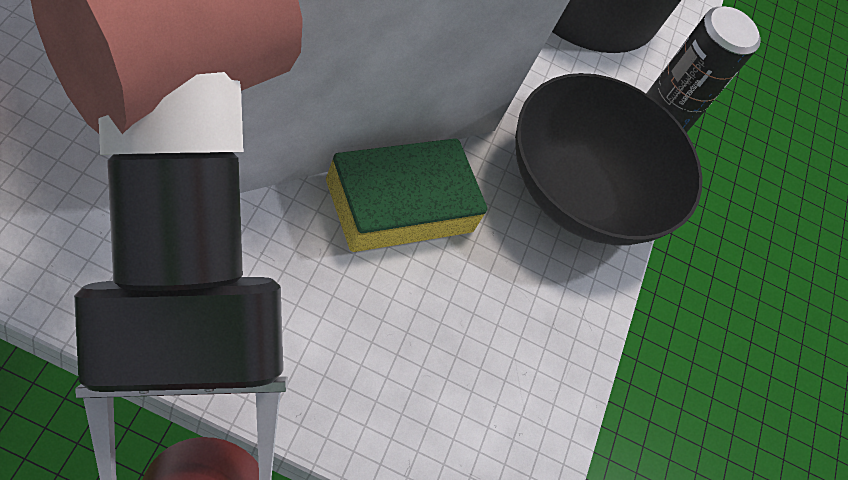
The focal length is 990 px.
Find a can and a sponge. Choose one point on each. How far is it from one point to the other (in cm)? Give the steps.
Can: pixel (706, 64), depth ~ 84.6 cm
Sponge: pixel (404, 194), depth ~ 77.4 cm
Offset across the image ~ 28.2 cm
Depth offset = 84.6 - 77.4 = 7.2 cm
Straight-line distance = sqrt(offset across the image**2 + depth offset**2) = sqrt(28.2**2 + 7.2**2) = 29.1 cm
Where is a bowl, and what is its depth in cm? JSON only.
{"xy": [606, 160], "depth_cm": 89.5}
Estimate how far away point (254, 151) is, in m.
0.731
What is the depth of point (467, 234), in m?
0.817
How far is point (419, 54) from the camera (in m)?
0.717
